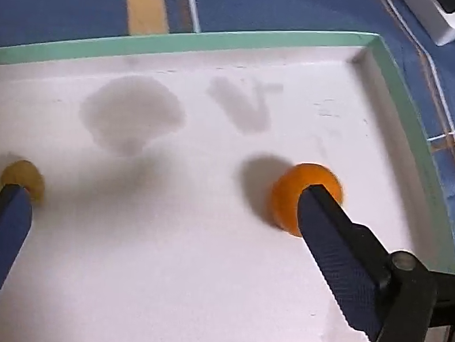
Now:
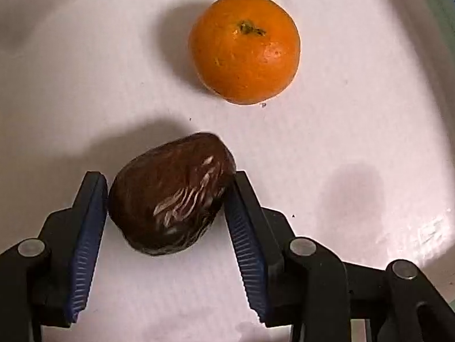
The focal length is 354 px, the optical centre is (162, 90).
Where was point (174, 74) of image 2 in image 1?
[251, 208]
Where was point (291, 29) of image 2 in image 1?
[340, 195]
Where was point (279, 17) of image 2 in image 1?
[335, 185]
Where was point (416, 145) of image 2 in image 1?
hidden
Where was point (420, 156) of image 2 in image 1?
hidden
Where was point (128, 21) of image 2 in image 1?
[221, 160]
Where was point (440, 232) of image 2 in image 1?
hidden
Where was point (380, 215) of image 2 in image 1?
hidden
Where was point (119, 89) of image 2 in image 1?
[208, 210]
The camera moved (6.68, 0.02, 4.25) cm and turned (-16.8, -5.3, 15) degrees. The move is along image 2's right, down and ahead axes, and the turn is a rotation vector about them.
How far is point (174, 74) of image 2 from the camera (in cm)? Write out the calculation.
Same point in image 1: (251, 208)
Lens distortion: too large to triangulate
Estimated depth ≈ 14.0 cm
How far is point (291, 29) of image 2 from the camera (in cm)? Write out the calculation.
Same point in image 1: (340, 195)
Lens distortion: too large to triangulate
Estimated depth ≈ 10.9 cm
